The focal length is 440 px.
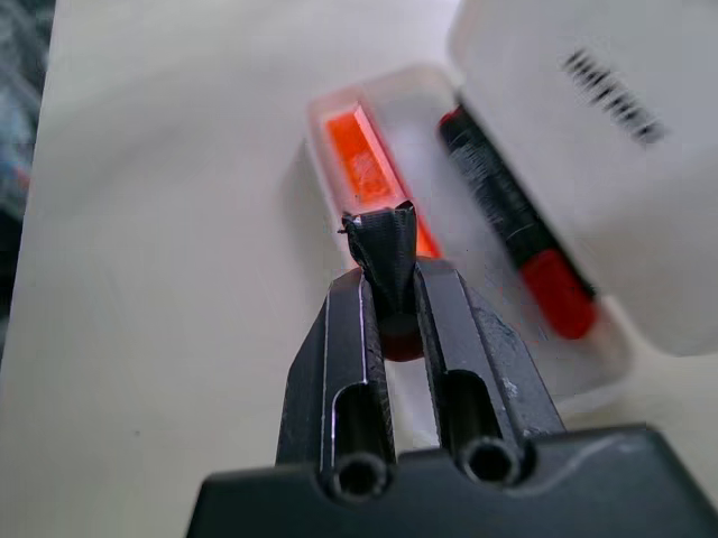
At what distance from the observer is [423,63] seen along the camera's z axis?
26.9 cm

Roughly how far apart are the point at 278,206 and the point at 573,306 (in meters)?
0.144

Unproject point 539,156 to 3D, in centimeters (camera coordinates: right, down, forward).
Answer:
(8.3, -5.0, 19.6)

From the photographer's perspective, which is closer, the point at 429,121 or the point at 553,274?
the point at 553,274

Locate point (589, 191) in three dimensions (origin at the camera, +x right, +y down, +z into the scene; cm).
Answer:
(9.4, -3.1, 17.5)

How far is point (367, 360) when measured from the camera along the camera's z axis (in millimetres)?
69

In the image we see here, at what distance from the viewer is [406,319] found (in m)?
0.092

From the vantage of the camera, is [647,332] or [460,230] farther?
[460,230]

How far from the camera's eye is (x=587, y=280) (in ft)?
0.563

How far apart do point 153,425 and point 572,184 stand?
0.198m

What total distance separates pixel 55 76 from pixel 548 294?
1.166 ft

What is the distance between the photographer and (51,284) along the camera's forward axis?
0.730 feet

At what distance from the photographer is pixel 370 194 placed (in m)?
0.203

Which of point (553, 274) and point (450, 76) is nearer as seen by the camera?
point (553, 274)

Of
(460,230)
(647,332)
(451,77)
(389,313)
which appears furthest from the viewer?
(451,77)

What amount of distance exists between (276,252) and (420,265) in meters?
0.132

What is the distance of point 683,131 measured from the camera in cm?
14.4

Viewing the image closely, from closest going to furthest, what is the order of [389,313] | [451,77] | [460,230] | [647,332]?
[389,313]
[647,332]
[460,230]
[451,77]

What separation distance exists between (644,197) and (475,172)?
0.229ft

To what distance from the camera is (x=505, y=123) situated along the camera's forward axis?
0.212m

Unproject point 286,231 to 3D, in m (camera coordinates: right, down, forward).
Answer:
(-0.033, -0.018, 0.221)

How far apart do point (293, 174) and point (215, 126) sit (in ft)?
0.218

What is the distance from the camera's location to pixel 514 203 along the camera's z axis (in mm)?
190
